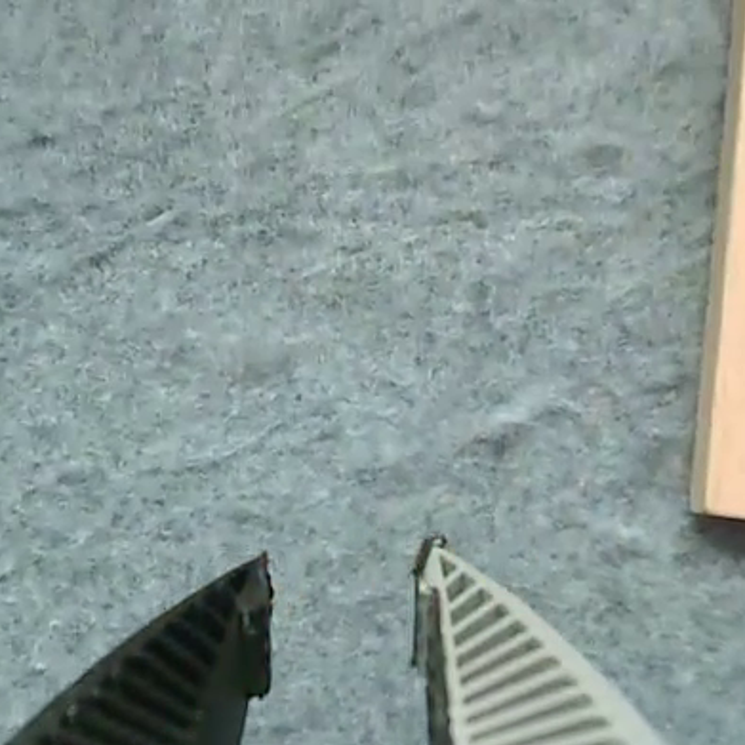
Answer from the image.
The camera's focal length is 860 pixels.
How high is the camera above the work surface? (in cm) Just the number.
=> 15.6
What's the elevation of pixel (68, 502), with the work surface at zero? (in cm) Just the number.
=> 0.0
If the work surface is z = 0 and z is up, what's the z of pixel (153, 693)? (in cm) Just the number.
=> 5.8
